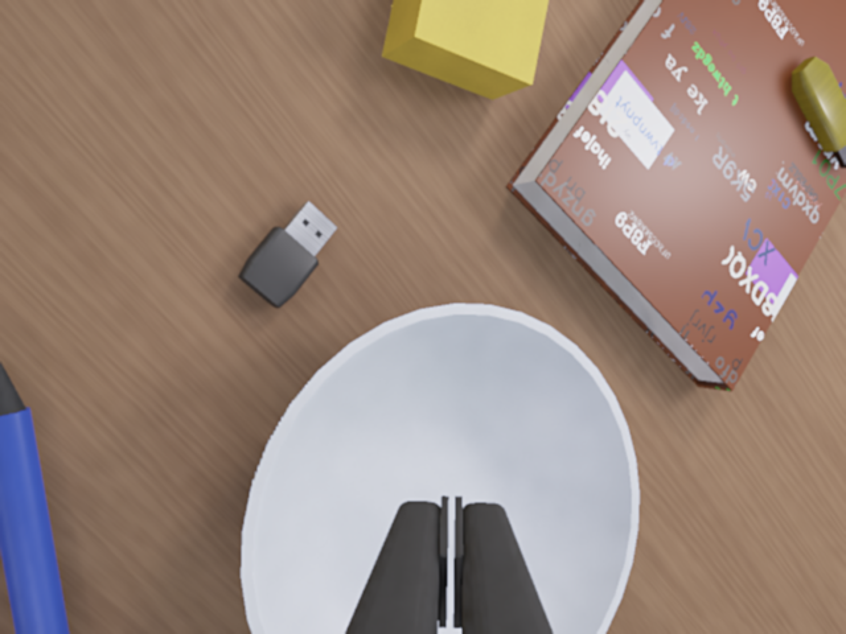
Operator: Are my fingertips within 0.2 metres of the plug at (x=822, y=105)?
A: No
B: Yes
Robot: A
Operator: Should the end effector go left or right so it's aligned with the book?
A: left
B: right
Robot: B
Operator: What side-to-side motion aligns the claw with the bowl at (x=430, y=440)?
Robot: Left by 0.007 metres
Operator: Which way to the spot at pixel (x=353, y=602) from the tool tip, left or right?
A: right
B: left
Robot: B
